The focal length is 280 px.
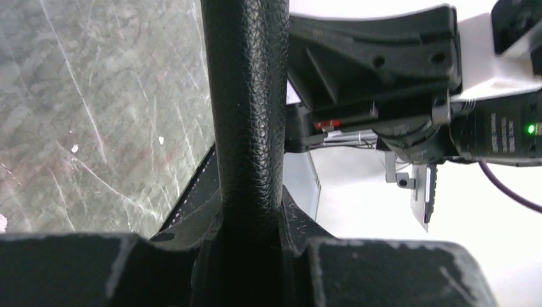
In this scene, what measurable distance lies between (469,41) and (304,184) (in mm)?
742

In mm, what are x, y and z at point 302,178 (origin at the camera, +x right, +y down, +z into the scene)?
(103, 73, 879)

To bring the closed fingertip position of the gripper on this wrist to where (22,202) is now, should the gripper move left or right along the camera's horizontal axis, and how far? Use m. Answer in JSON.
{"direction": "left", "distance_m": 0.186}

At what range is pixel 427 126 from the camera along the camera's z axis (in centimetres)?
21.3

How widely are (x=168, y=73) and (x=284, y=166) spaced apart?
1.427 ft

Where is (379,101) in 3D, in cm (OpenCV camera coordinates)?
(7.4, -3.7, 18.7)

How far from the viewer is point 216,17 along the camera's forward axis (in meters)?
0.06

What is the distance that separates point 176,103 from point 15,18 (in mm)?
182

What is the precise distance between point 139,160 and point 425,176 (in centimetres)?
63.0

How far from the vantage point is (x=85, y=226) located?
253mm

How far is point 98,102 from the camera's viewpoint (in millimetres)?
275

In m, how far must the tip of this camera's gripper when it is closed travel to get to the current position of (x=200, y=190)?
0.28

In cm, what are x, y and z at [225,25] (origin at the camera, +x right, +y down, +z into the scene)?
(-1.0, -3.0, 6.3)

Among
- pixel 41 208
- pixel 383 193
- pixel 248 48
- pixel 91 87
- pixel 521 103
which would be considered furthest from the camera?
pixel 383 193

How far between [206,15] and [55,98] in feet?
0.81

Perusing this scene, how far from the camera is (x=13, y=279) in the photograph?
0.03 meters

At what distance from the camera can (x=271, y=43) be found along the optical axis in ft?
0.22

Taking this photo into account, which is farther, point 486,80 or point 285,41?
point 486,80

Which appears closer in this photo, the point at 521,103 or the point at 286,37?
the point at 286,37

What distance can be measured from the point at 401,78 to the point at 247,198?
13.9cm

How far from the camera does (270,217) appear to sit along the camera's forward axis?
0.280 ft

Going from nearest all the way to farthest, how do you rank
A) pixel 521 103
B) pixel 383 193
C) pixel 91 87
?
pixel 521 103, pixel 91 87, pixel 383 193

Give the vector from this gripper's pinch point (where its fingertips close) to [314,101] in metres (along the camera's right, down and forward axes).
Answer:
(0.040, -0.058, 0.060)

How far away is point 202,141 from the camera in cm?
42.6

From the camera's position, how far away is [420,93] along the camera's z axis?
0.564ft

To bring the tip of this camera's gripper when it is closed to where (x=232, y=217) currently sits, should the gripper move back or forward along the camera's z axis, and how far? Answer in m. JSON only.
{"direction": "back", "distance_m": 0.065}

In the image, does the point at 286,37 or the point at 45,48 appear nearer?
the point at 286,37
